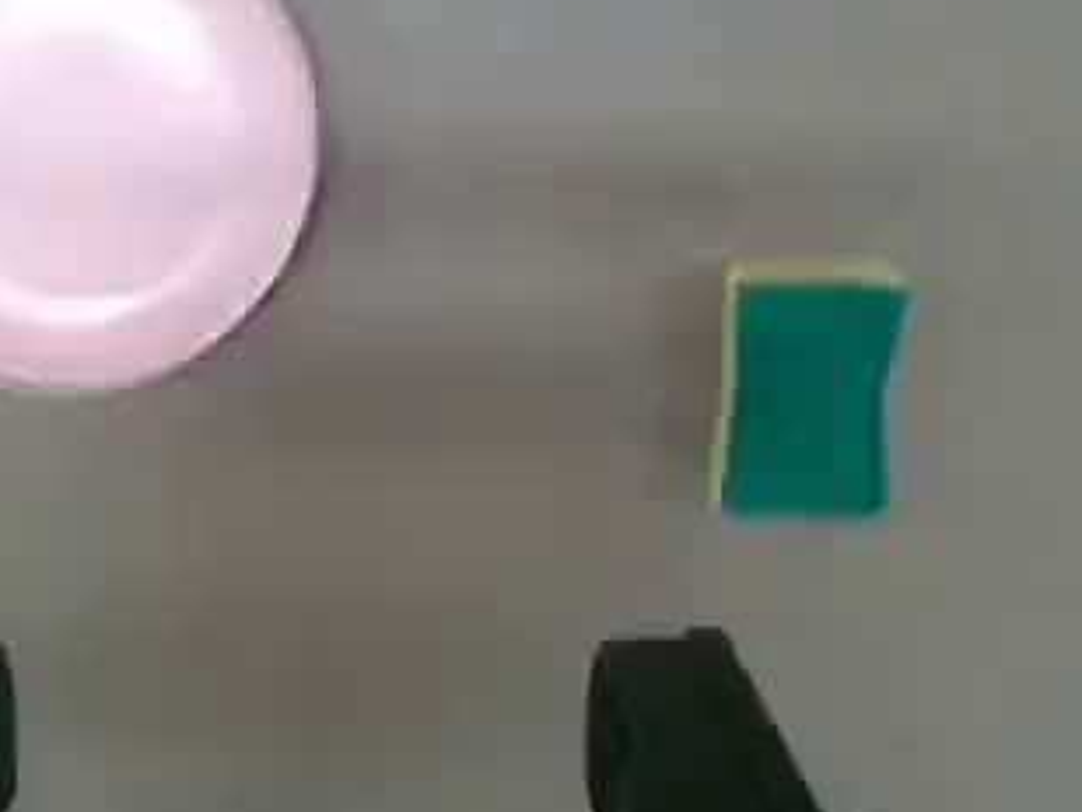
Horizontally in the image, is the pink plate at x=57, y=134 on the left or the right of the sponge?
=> Left
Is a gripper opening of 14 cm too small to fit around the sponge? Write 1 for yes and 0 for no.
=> 0
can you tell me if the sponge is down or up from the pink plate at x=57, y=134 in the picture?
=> Down
